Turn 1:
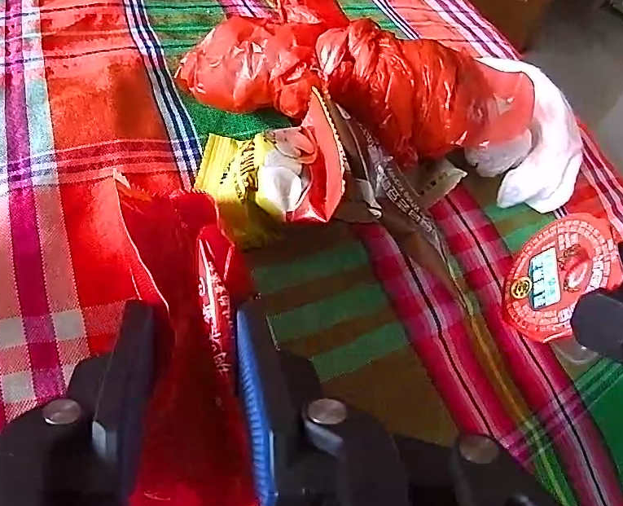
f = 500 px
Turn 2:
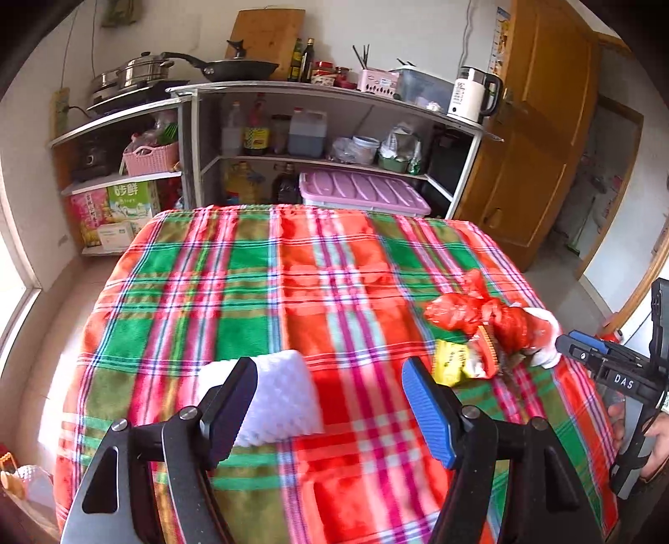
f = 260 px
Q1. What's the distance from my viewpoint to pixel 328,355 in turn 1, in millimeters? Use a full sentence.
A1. Pixel 328,355 in turn 1 appears at a camera distance of 148 millimeters.

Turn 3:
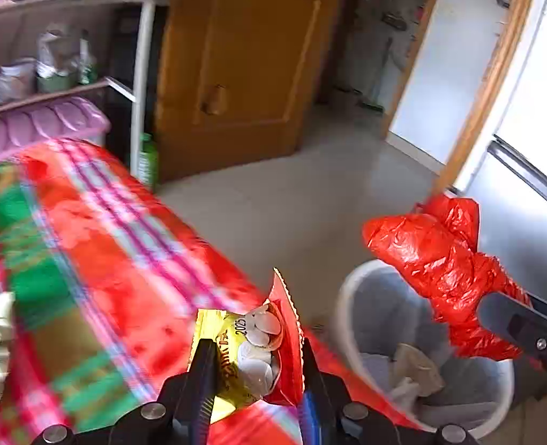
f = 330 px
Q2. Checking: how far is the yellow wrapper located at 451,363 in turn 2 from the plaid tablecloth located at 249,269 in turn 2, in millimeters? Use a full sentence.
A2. A string stretched from the yellow wrapper located at 451,363 in turn 2 to the plaid tablecloth located at 249,269 in turn 2 would measure 214 millimeters.

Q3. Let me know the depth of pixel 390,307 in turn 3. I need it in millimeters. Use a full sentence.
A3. The estimated depth of pixel 390,307 in turn 3 from the camera is 426 millimeters.

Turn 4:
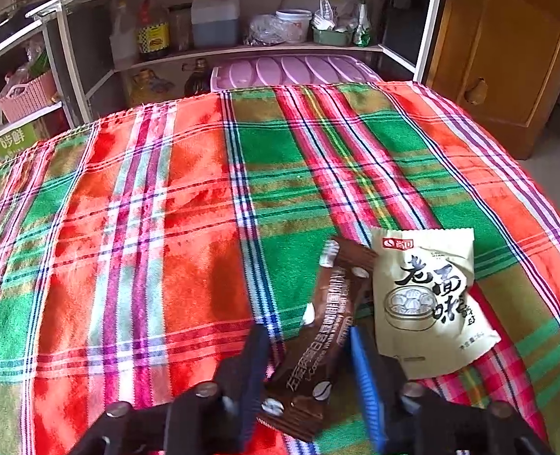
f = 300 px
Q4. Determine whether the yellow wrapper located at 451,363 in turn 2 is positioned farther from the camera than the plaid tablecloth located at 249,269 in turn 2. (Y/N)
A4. N

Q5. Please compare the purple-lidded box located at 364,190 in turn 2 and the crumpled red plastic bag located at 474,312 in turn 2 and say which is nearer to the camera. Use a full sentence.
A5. Of the purple-lidded box located at 364,190 in turn 2 and the crumpled red plastic bag located at 474,312 in turn 2, nearest the camera position is the crumpled red plastic bag.

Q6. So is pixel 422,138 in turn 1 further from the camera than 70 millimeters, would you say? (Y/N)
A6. Y

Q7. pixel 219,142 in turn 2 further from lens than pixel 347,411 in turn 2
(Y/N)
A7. Y

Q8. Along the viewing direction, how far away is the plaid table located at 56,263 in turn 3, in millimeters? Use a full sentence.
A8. Relative to the camera, the plaid table located at 56,263 in turn 3 sits at a depth of 210 millimeters.

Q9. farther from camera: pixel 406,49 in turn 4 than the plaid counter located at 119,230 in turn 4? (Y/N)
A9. Y

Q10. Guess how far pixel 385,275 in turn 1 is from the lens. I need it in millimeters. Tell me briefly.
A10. Pixel 385,275 in turn 1 sits 171 millimeters from the camera.

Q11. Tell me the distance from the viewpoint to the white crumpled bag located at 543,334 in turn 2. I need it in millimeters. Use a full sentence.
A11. The scene depth at the white crumpled bag located at 543,334 in turn 2 is 181 millimeters.

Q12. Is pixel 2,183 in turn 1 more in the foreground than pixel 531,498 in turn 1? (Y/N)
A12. N

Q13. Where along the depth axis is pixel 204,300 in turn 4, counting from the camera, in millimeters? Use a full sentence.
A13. Pixel 204,300 in turn 4 has a depth from the camera of 131 millimeters.

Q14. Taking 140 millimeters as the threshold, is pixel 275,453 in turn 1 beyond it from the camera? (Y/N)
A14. N

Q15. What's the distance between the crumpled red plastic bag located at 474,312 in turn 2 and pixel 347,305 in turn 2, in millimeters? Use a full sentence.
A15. The crumpled red plastic bag located at 474,312 in turn 2 and pixel 347,305 in turn 2 sit about 120 millimeters from each other.

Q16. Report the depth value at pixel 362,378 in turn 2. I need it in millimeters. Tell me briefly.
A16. Pixel 362,378 in turn 2 sits 187 millimeters from the camera.

